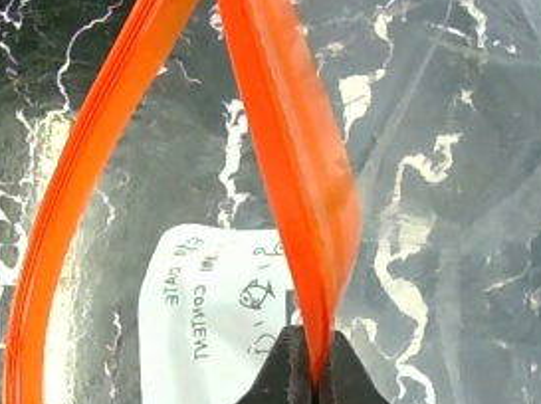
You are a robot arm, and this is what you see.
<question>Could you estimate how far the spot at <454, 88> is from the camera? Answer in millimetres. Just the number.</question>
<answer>314</answer>
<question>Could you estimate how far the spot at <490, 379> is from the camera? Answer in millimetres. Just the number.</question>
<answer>327</answer>
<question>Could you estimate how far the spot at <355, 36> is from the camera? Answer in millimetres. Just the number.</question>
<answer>315</answer>
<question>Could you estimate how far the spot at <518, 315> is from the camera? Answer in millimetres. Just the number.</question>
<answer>323</answer>
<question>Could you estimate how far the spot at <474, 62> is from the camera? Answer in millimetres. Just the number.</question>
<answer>312</answer>
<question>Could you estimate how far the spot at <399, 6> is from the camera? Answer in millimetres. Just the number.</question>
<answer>312</answer>
